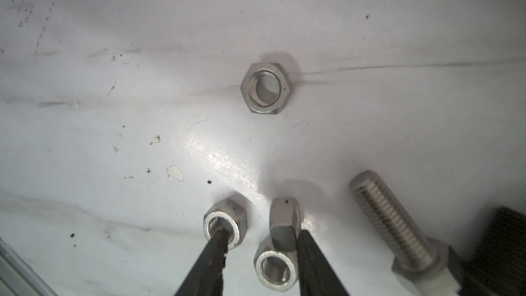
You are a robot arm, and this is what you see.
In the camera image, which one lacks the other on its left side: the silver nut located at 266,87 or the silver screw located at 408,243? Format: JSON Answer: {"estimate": "the silver nut"}
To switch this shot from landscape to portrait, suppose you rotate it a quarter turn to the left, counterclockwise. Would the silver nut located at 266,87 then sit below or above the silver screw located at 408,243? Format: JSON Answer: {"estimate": "below"}
